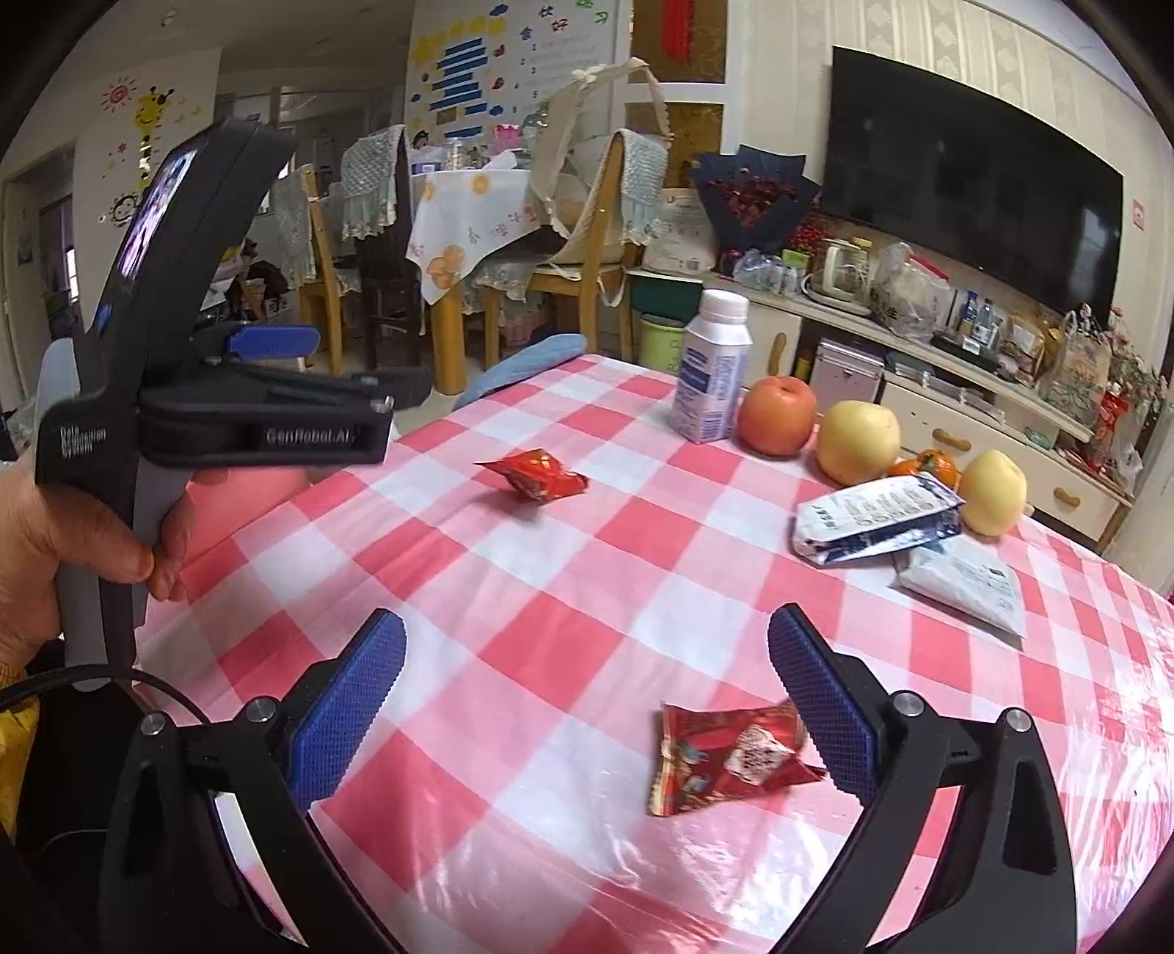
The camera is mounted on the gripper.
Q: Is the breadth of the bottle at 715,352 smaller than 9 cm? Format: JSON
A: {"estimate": true}
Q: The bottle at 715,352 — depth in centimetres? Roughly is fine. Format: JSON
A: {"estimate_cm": 35}
